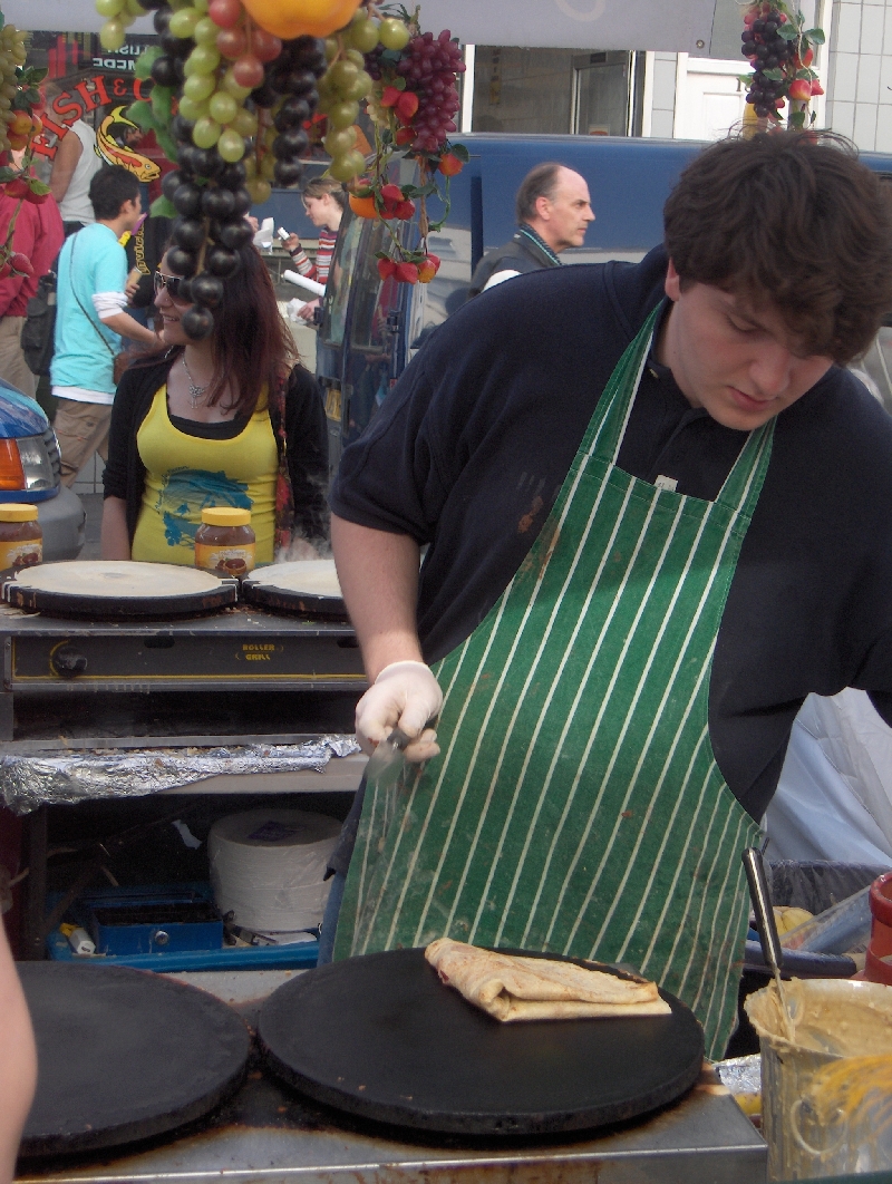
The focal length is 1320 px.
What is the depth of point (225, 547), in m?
2.980
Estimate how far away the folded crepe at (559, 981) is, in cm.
131.7
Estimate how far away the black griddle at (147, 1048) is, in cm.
119.3
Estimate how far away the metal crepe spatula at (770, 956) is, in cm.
131.4
